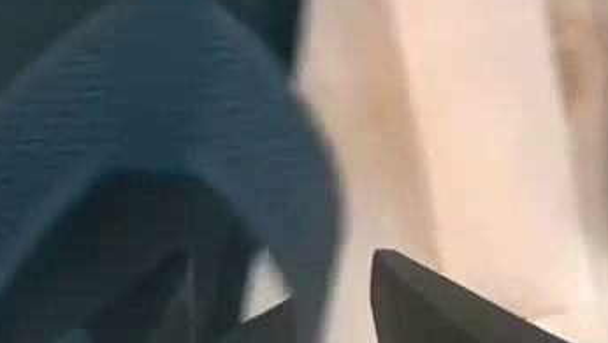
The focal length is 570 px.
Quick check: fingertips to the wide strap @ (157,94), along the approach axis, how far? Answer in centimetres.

2.5 cm along the approach axis.

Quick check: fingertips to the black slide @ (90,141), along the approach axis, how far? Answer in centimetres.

2.1 cm along the approach axis.

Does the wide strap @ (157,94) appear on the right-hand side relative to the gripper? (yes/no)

no

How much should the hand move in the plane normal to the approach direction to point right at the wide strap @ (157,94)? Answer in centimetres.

You'd move 2.8 cm to the left and 2.8 cm up.

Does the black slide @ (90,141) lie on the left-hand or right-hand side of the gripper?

From what I can see, left.

